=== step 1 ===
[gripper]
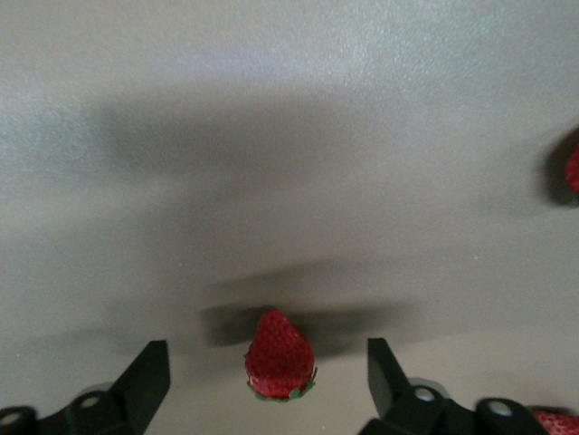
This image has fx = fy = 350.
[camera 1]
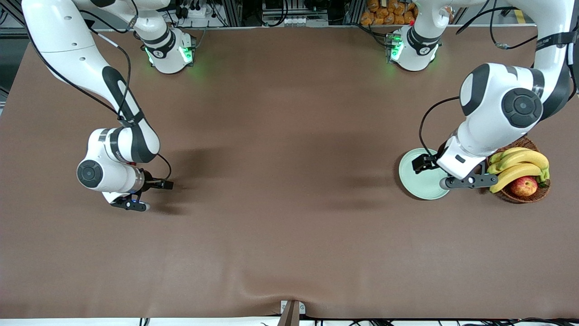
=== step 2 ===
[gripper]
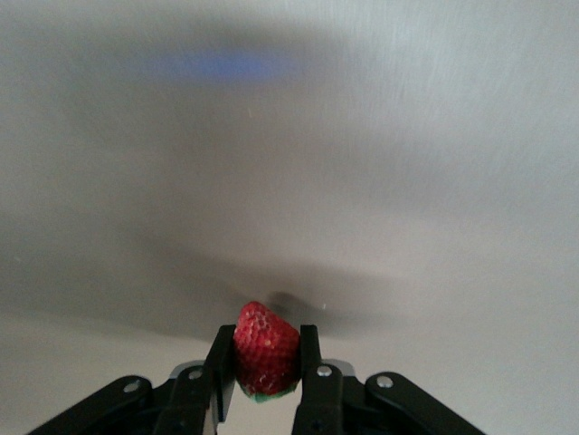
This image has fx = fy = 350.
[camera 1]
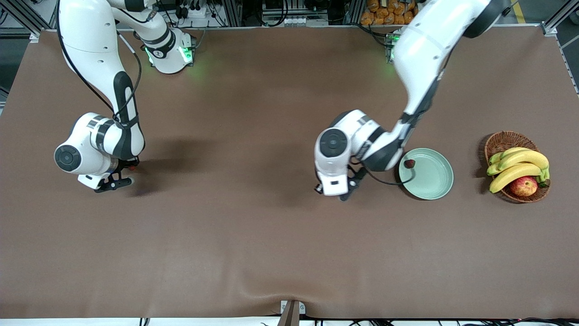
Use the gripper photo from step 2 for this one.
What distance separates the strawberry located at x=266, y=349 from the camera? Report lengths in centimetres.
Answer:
Depth: 13.7 cm.
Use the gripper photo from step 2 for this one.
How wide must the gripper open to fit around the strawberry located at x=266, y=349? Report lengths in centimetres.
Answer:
Looks like 2.6 cm.
